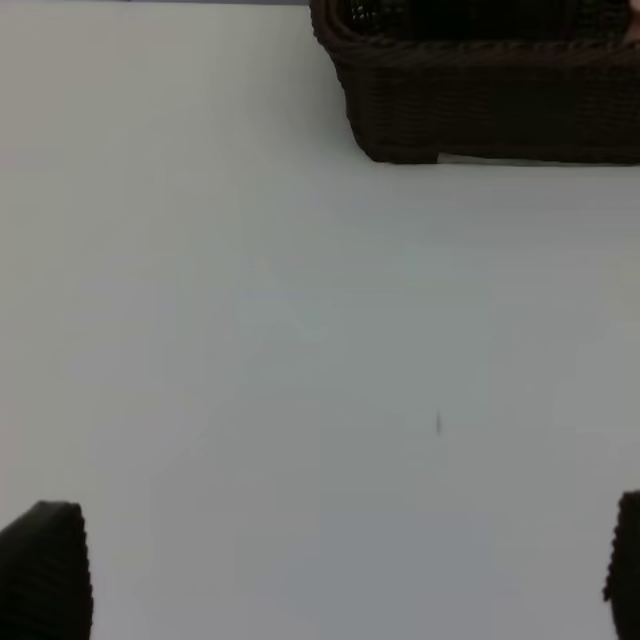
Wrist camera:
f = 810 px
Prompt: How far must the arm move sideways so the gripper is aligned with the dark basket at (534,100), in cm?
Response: 11.9 cm right to line up with the dark basket at (534,100).

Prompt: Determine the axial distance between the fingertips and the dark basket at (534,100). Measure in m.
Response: 0.382 m forward.

